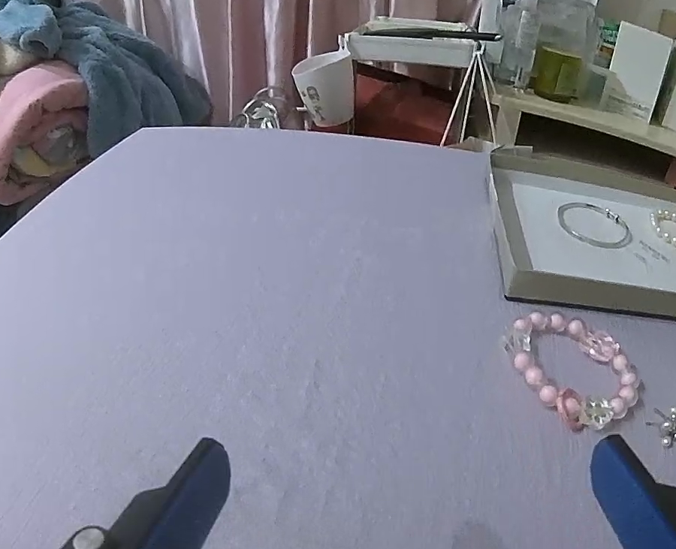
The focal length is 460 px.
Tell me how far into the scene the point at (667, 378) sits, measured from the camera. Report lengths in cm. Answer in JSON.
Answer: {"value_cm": 22.9}
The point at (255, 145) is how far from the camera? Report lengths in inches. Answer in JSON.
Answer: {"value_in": 19.6}
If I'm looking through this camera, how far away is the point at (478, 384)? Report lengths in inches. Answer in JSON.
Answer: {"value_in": 9.3}
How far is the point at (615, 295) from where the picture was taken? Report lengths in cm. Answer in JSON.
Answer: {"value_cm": 26.6}
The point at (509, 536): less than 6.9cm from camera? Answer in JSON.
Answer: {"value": false}
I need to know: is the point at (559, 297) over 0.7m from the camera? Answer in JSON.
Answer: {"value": false}
